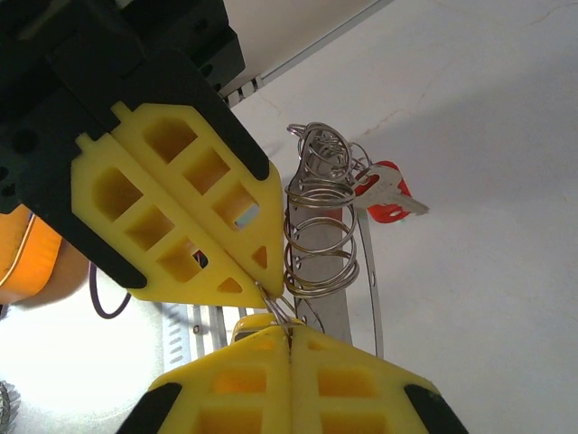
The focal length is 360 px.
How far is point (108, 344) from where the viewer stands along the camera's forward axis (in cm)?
46.4

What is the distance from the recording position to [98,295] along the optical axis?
520 millimetres

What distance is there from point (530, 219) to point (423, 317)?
0.121m

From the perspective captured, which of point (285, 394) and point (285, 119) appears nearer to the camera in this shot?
point (285, 394)

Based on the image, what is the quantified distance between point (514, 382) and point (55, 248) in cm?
67.2

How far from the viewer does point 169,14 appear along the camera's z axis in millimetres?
105

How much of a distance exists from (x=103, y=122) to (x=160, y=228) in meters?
0.029

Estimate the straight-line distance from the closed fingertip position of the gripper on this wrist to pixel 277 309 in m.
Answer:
0.010

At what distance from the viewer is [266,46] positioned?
24.54 inches

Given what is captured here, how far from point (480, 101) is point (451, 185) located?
0.102m

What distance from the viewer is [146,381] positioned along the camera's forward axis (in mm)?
407

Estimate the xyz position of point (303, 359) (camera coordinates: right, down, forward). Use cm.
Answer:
(0.3, 2.9, 7.3)

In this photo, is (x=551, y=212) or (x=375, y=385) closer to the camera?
(x=375, y=385)

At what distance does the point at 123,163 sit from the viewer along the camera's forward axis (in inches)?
3.28

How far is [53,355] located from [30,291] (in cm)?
13.6

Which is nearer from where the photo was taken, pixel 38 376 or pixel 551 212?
pixel 551 212

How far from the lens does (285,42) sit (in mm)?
628

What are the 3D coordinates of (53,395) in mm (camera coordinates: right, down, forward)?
(-312, 238, 470)

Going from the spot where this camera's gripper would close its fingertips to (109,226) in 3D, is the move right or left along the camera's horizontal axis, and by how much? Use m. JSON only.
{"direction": "left", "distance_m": 0.044}

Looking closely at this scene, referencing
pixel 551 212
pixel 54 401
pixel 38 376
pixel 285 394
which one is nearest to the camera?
pixel 285 394

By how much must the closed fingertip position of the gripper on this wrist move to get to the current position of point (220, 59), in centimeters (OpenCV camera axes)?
(-2.5, -9.1, 3.4)

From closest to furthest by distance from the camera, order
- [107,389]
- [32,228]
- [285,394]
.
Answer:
[285,394] < [107,389] < [32,228]

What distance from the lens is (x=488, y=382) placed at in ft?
0.842

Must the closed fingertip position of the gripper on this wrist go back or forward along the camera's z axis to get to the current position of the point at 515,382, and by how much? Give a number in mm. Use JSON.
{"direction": "forward", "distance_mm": 155}

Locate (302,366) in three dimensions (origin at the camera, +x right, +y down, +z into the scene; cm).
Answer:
(0.3, 2.9, 7.0)

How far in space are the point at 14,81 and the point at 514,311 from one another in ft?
1.045

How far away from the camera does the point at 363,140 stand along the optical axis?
0.415 metres
